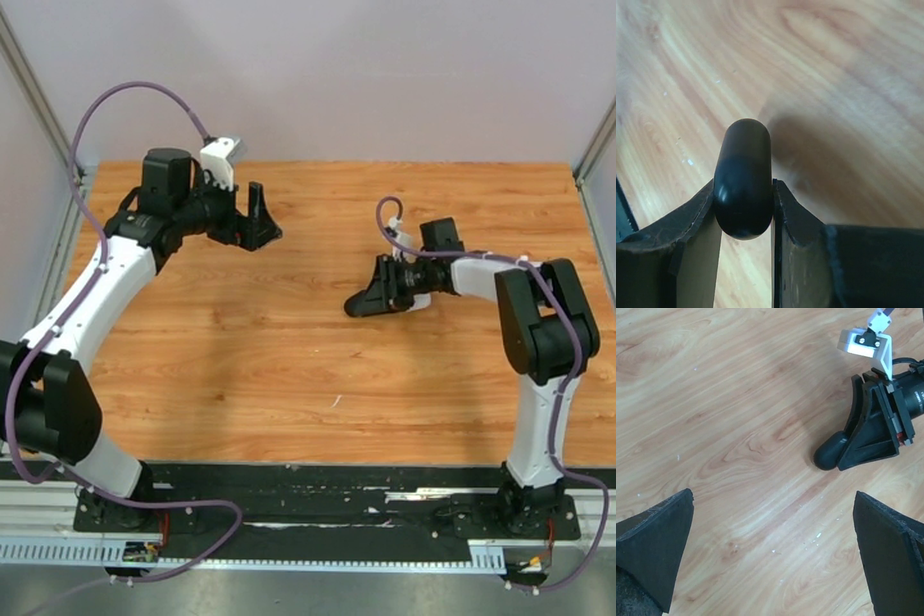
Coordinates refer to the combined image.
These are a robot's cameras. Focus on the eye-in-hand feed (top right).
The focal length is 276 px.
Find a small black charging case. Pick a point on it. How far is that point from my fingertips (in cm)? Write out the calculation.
Where the fingertips would meet: pixel (743, 186), depth ≈ 14.9 cm
Small black charging case: pixel (742, 156), depth ≈ 11.3 cm
Forward = object depth - fingertip depth = 11.3 - 14.9 = -3.6 cm
Right of the fingertips ≈ 0.1 cm
Down from the fingertips ≈ -1.6 cm
Total distance = √(forward² + right² + down²) = √((-3.6)² + 0.1² + (-1.6)²) = 3.9 cm
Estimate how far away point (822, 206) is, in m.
0.140
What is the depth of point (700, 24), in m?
0.194
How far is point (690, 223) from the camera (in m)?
0.085
